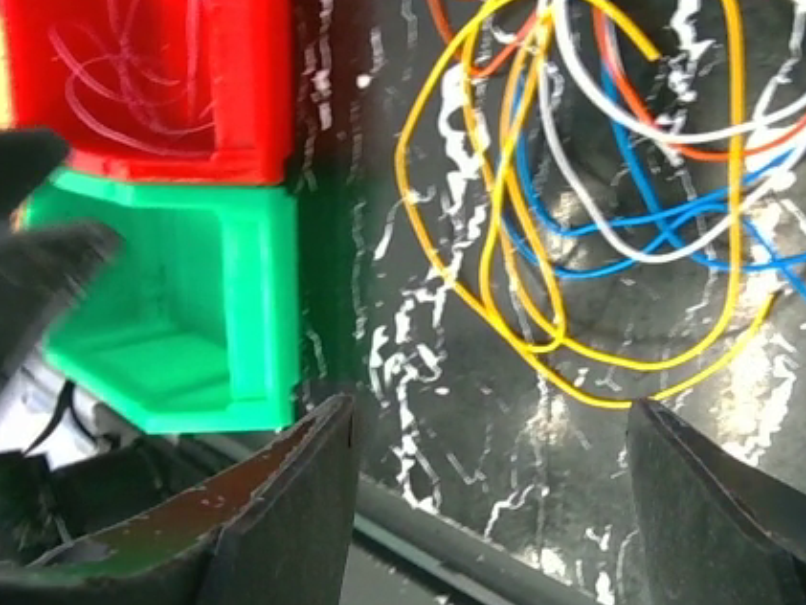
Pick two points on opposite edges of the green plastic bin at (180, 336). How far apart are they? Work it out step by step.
Physical span ≈ 12.1 cm
Edges: (161, 186), (161, 433)
Span in the image = 433 − 186 = 247 px
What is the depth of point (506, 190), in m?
0.289
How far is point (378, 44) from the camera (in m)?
0.322
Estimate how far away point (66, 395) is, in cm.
64.1
